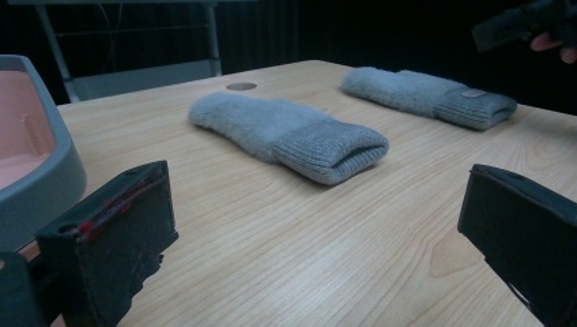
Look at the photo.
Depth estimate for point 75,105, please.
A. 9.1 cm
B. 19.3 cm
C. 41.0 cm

C

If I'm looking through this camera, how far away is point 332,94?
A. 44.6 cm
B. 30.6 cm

A

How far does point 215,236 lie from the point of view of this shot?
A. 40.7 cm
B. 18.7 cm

B

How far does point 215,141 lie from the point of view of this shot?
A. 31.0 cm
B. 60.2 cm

A

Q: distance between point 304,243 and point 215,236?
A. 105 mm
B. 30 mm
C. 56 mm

C

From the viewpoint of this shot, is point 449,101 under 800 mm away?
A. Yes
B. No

A

